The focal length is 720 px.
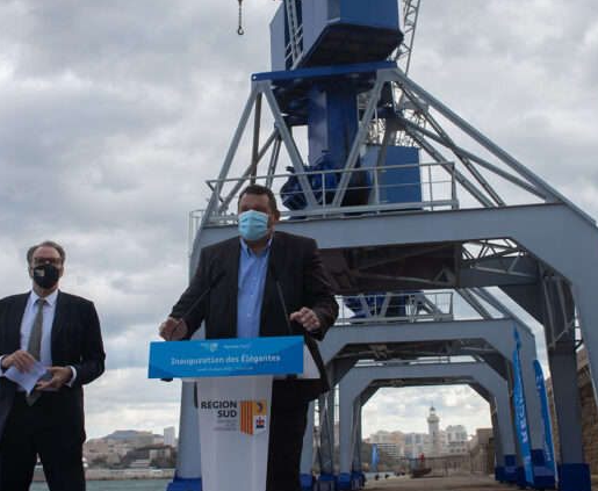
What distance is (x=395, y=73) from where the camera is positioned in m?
13.9

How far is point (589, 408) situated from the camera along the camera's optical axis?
99.9 ft

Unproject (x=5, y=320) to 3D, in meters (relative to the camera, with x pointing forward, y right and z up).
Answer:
(4.14, -1.71, -0.44)

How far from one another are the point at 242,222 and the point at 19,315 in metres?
1.54

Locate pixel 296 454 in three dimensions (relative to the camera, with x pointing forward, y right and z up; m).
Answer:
(3.46, -0.01, -1.01)

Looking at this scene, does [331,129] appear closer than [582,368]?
Yes

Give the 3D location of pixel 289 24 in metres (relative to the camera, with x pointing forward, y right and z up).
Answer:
(16.17, -0.21, 4.87)

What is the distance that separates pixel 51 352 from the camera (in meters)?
4.07

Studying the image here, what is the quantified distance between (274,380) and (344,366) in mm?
25017

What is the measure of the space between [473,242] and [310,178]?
457 cm

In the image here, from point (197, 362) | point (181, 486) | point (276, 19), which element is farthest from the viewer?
point (276, 19)

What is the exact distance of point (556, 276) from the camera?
1226 centimetres

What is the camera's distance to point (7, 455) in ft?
12.7

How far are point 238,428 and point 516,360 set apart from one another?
1026 centimetres

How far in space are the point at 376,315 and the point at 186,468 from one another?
42.9 ft

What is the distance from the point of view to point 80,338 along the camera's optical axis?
4.19 meters

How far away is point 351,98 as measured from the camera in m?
15.7

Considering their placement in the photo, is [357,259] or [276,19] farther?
[276,19]

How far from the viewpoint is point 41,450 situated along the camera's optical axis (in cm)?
390

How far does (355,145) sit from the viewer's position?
13.2m

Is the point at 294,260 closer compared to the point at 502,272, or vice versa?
the point at 294,260

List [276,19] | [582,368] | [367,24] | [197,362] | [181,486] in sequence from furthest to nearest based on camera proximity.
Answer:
[582,368] → [276,19] → [367,24] → [181,486] → [197,362]

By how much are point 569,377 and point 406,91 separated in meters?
7.35
